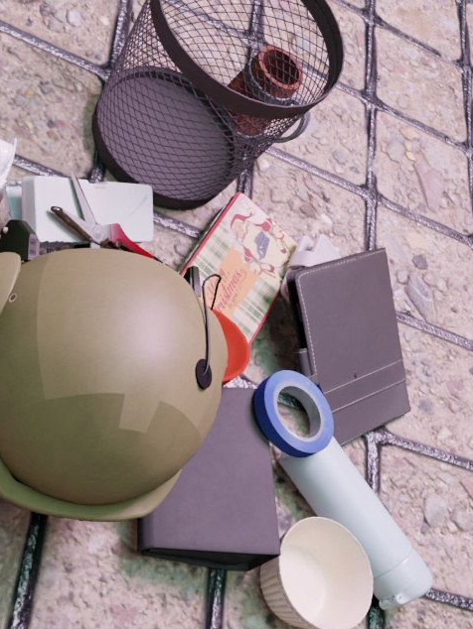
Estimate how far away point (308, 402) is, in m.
0.942
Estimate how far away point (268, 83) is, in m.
1.117
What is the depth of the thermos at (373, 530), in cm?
99.4
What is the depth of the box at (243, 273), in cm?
106.1
